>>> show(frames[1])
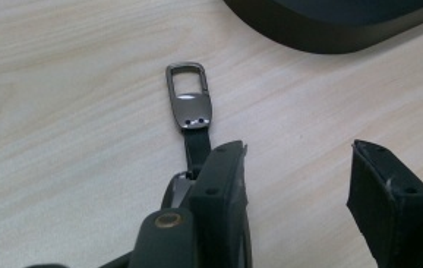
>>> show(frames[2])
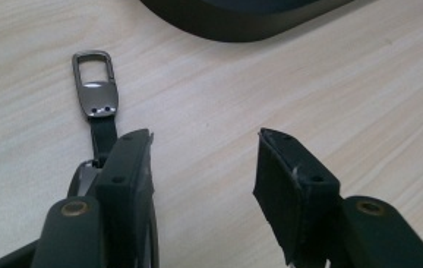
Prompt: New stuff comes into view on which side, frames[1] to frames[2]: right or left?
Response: right

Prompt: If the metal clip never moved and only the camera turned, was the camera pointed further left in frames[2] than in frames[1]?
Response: no

